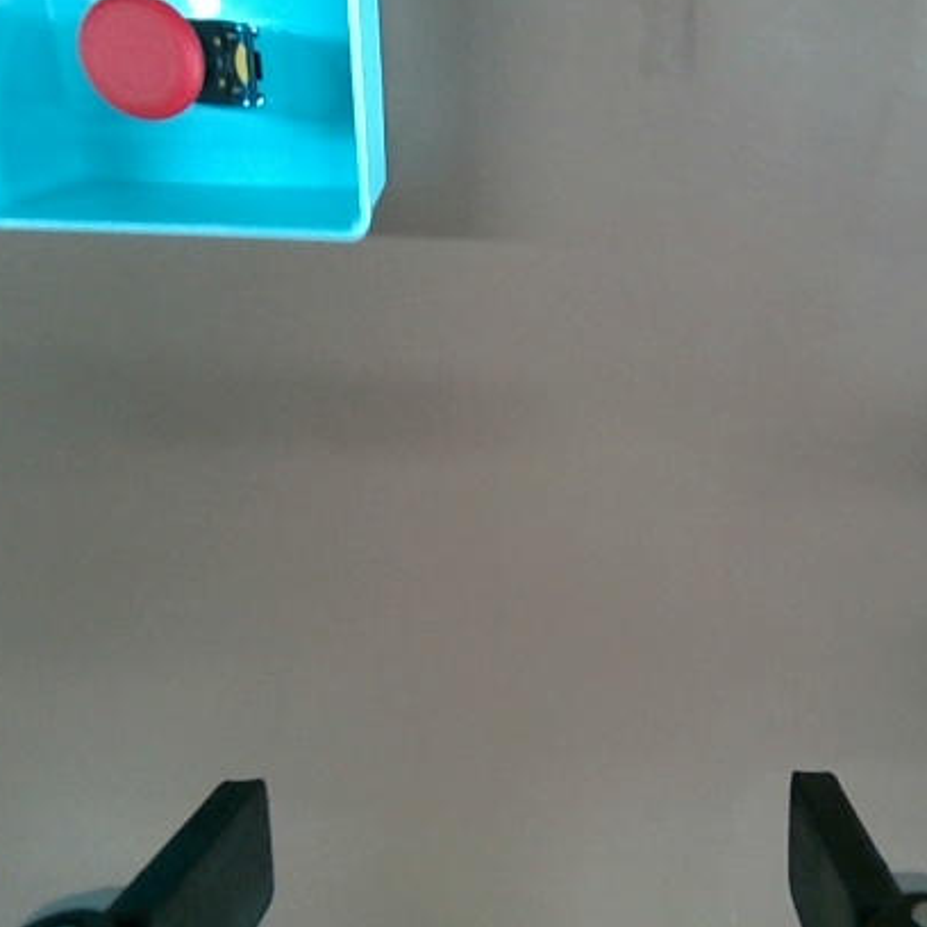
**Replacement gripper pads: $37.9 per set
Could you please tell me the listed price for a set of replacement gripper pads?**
$37.9 per set

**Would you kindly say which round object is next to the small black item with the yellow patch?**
A red disc

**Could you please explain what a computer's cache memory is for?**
Cache memory keeps frequently used data close to the processor so it can be accessed quickly.

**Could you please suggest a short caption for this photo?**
Robot gripper above a plain surface near a bin

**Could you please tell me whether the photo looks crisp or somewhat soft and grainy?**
Somewhat soft and grainy

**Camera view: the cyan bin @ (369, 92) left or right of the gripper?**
left

